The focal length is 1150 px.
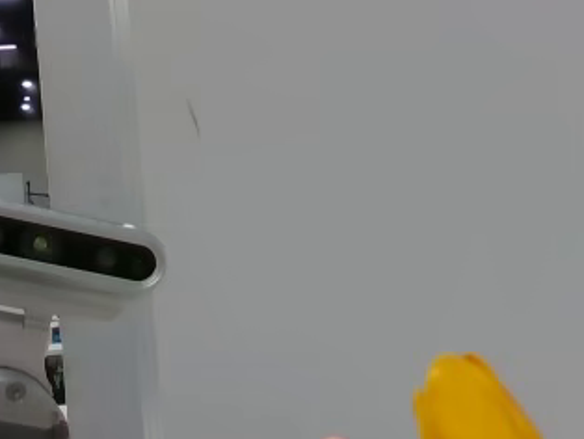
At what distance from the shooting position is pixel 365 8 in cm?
88.6

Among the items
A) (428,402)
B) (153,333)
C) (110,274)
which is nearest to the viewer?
(428,402)

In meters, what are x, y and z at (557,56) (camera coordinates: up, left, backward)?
(0.128, -0.205, -0.929)

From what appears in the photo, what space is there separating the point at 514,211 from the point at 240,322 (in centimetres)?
23.4

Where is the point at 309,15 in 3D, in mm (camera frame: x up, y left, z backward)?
(154, -13, -873)

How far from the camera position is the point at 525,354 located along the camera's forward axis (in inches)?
36.54

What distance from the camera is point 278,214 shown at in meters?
0.865

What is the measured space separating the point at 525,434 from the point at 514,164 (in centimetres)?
56.7

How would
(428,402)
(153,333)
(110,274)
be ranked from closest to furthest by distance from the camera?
(428,402) → (110,274) → (153,333)

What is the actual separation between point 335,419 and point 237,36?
0.297 m

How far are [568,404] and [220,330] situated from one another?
28.8cm

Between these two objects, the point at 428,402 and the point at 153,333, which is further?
the point at 153,333

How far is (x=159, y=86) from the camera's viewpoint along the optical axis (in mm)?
840

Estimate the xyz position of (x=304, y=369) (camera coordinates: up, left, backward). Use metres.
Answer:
(-0.112, -0.009, -0.872)

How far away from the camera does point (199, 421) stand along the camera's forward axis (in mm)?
846

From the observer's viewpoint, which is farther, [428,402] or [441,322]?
[441,322]

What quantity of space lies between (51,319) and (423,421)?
0.221 metres

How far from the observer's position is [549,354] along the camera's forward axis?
0.934 m

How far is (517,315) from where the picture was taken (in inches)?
36.42

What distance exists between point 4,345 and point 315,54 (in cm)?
41.9

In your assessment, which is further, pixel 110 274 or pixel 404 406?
pixel 404 406

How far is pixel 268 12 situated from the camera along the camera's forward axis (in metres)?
0.864

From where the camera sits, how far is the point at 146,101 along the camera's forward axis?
0.837m
